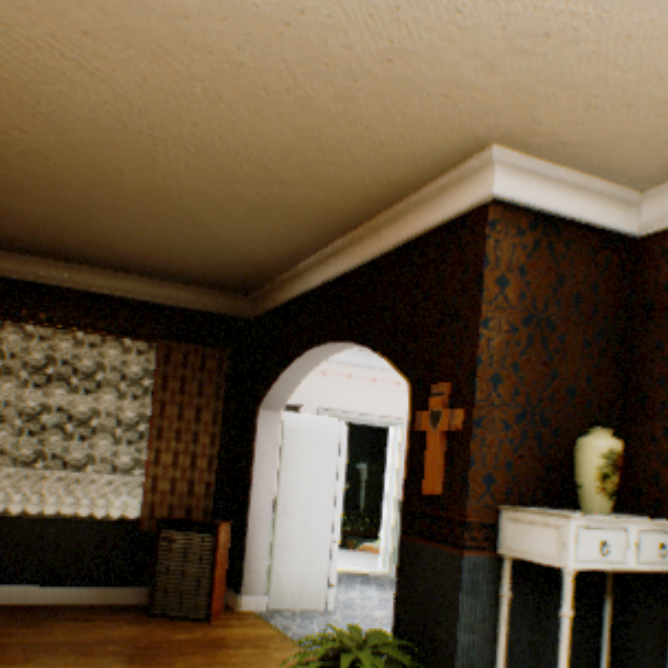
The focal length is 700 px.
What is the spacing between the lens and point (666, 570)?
3.40m

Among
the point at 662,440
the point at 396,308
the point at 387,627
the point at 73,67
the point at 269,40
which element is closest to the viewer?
the point at 269,40

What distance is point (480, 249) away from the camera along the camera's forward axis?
3917mm

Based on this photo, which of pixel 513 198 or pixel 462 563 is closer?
pixel 462 563

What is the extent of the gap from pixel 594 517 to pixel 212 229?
11.5 feet

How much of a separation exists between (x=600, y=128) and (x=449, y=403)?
1550 mm

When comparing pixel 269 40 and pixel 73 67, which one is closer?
pixel 269 40

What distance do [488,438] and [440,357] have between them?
596 mm

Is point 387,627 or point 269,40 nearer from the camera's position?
point 269,40

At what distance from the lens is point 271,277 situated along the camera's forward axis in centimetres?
668

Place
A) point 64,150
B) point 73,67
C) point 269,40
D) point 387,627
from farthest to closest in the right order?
point 387,627 → point 64,150 → point 73,67 → point 269,40

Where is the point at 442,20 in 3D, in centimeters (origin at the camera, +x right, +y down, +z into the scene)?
(41, -116, 284)

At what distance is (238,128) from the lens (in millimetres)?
3834

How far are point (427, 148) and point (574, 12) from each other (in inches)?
47.9

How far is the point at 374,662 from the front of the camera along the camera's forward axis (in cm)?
333

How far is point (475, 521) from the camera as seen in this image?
11.9 ft

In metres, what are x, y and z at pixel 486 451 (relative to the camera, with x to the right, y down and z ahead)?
(0.82, 0.65, 3.71)

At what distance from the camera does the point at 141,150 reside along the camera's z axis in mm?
4194

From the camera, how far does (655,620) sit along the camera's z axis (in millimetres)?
3618

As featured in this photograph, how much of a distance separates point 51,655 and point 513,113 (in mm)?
4511

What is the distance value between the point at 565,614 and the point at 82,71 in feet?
11.0

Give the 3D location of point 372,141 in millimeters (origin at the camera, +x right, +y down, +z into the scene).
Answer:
(203, -975, 3849)

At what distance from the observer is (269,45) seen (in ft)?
10.1
